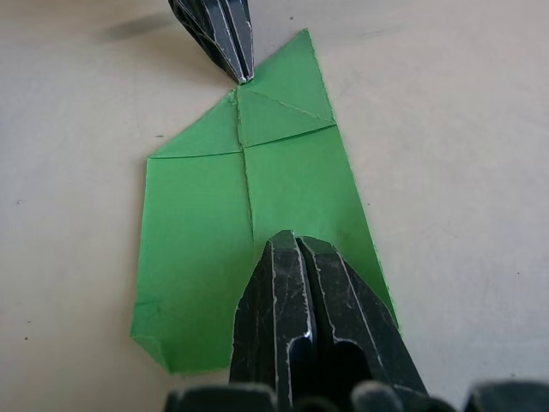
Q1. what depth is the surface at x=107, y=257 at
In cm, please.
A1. Close to 11.0cm.

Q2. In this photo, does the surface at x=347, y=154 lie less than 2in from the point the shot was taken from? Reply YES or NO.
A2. NO

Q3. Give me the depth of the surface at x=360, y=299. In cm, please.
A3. The surface at x=360, y=299 sits about 6.6cm away.

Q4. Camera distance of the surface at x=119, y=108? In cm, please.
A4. Approximately 14.5cm.

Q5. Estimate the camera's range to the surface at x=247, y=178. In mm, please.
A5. Its depth is about 120mm.

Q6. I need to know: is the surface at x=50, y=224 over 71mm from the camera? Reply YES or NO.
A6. YES

